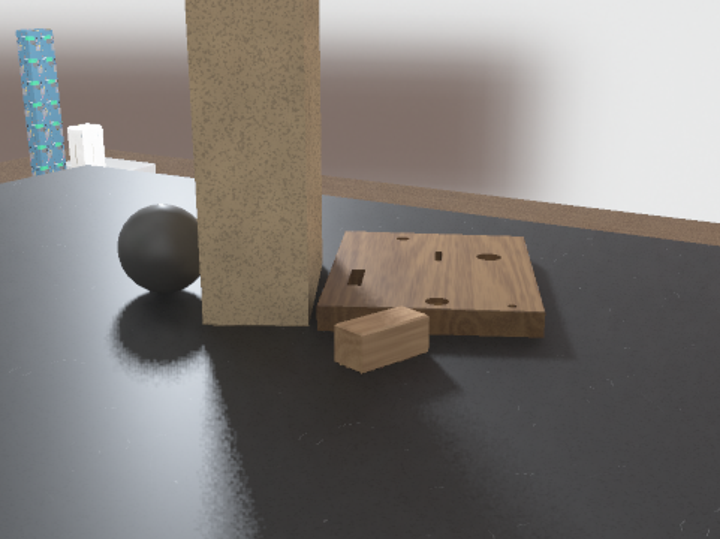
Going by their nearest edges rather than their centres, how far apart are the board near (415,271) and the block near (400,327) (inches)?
0.6
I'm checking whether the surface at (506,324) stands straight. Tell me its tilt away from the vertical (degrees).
0
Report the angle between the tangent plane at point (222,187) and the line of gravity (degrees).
0
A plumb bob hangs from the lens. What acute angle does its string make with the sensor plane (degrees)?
16
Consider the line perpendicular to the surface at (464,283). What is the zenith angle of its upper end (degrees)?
0
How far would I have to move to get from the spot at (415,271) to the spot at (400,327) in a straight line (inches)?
4.9
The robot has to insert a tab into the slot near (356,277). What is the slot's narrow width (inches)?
0.4
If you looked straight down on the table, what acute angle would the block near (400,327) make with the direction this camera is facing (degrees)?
49
